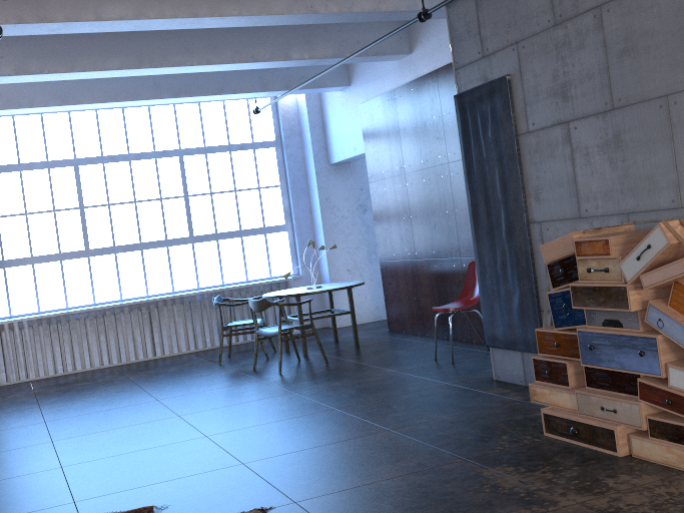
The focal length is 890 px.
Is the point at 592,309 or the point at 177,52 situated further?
the point at 177,52

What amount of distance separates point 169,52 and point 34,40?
139 cm

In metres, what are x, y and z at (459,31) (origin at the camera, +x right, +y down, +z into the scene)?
(1.00, -1.92, 7.55)

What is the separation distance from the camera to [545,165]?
21.9ft

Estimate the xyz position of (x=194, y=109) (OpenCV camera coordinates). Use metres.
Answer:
(-2.23, -2.22, 13.36)

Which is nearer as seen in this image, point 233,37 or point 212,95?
point 233,37

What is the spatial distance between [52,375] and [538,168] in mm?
8061

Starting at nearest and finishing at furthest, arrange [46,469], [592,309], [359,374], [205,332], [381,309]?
[592,309] → [46,469] → [359,374] → [205,332] → [381,309]

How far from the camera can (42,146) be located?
41.2ft

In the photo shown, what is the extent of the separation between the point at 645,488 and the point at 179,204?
984 centimetres

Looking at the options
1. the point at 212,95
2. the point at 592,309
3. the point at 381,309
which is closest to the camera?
the point at 592,309

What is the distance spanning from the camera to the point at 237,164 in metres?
13.6

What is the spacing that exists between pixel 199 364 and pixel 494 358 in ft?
16.1

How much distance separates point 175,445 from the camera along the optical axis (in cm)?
685

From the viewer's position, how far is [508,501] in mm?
4520

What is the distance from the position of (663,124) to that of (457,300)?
13.8 feet

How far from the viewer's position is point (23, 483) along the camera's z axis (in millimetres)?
6278

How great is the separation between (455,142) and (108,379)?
17.1 feet

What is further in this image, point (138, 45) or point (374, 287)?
point (374, 287)

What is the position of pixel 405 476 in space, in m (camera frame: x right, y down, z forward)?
(0.37, 1.28, 5.20)

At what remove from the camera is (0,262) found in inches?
484

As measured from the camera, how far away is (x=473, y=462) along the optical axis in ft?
17.4

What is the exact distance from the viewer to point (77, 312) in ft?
40.5
